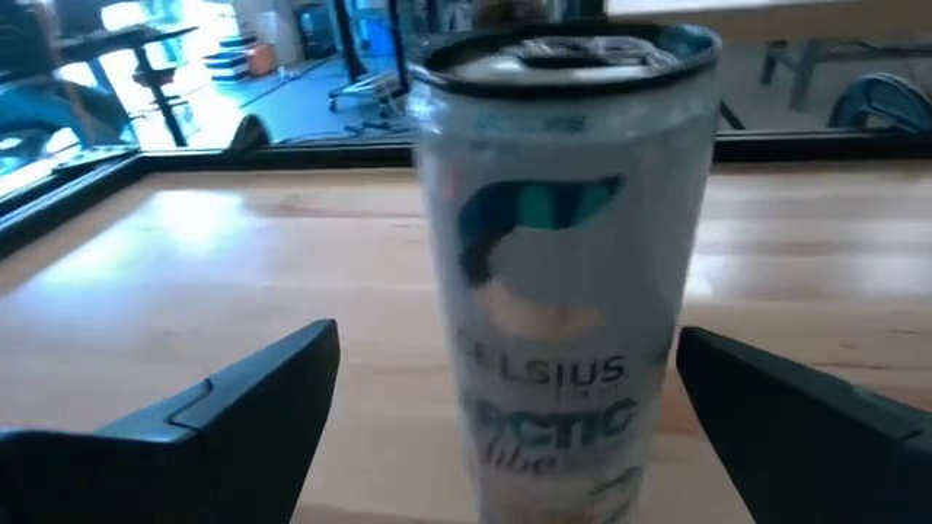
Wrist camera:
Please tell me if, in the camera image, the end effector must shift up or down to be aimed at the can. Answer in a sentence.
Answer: In my own camera frame, to point at the can I have to go up.
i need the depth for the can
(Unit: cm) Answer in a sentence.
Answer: The camera sees the can at a depth of 6.8cm.
